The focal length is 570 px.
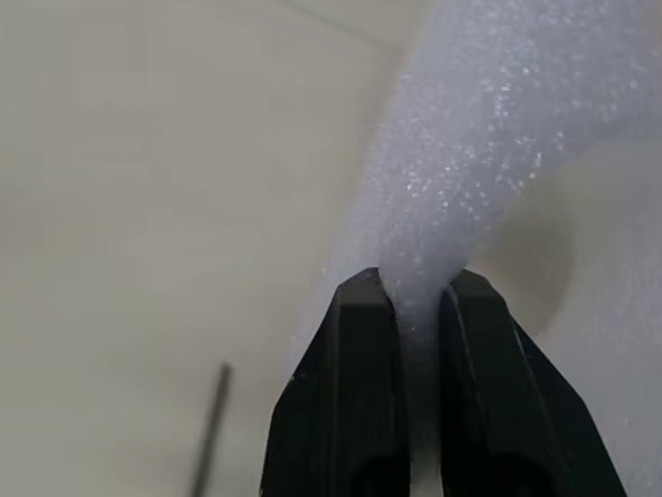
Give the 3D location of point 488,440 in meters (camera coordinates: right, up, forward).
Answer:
(0.017, -0.020, 0.059)

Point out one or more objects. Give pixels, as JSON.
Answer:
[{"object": "white foam sheet", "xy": [570, 147]}]

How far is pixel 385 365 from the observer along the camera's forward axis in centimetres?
6.7

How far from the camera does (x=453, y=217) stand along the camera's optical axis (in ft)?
0.264

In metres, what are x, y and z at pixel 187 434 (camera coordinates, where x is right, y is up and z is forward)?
(-0.046, -0.060, 0.184)

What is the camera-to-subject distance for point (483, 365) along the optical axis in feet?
0.216

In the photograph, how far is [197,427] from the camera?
0.609 ft

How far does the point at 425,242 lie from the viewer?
0.275ft

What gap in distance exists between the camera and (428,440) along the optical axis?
7.3cm

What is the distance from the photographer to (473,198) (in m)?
0.080

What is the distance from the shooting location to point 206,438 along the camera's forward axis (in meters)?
0.185
